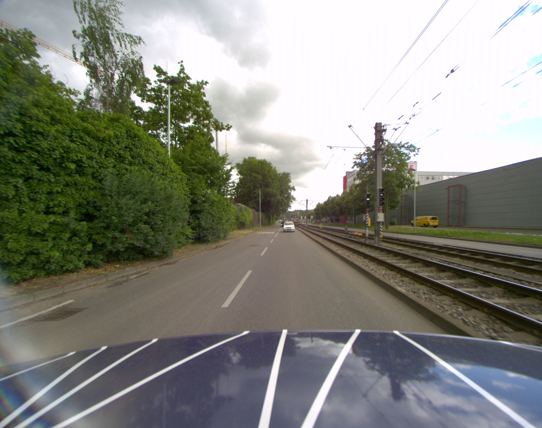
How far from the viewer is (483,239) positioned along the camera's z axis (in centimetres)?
1650

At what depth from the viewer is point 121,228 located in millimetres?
6564

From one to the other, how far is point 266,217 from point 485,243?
1908 inches

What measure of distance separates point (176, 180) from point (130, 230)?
3.65 metres

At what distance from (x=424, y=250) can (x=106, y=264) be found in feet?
41.9

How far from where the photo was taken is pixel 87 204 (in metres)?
6.06

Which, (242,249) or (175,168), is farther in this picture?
(242,249)

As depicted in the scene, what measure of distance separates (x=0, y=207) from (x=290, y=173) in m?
61.2

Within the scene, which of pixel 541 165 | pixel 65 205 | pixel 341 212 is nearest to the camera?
pixel 65 205

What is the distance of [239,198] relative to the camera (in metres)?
71.9

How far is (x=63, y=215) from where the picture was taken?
5.72 metres

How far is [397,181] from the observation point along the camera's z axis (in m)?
31.1

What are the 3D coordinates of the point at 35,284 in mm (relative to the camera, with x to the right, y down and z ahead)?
(-5282, 1588, 5196)

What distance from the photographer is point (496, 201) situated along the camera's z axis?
99.4ft

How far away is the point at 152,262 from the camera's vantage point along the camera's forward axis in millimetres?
8271

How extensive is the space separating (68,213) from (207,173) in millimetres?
9435

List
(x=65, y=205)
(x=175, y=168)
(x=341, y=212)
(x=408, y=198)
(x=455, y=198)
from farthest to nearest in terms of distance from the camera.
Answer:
1. (x=341, y=212)
2. (x=408, y=198)
3. (x=455, y=198)
4. (x=175, y=168)
5. (x=65, y=205)

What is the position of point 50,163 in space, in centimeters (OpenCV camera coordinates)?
(-496, -113, 530)

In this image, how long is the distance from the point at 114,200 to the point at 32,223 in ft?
5.72

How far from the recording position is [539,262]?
6.94 metres

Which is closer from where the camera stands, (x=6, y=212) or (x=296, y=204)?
(x=6, y=212)

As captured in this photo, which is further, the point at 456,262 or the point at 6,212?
the point at 456,262

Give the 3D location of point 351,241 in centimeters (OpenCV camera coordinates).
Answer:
(569, 192, 1473)
